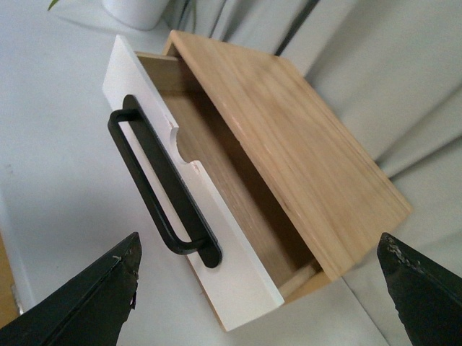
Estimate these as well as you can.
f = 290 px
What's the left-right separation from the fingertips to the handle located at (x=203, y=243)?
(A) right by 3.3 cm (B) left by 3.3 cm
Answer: (B) left by 3.3 cm
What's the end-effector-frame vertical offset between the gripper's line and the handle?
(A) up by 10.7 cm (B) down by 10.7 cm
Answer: (B) down by 10.7 cm
